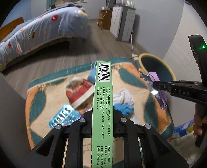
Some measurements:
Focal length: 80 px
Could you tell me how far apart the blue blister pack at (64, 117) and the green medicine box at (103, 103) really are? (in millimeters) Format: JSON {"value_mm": 181}
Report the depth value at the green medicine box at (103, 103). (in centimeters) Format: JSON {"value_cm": 7.7}
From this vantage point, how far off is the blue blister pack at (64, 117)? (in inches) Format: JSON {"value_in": 7.7}
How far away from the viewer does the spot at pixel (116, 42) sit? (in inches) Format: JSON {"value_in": 41.2}
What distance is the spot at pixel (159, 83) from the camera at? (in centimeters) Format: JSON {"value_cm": 14.1}
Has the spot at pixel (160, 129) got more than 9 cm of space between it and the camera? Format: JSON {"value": true}
